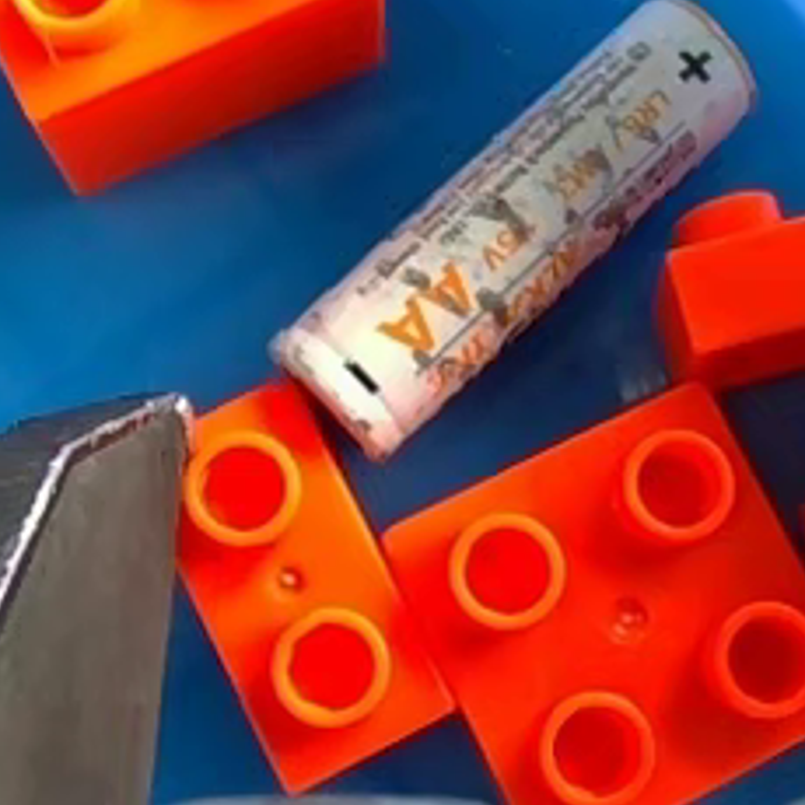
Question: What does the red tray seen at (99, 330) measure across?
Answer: no red tray in view

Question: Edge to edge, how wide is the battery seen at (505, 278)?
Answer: around 0.013 meters

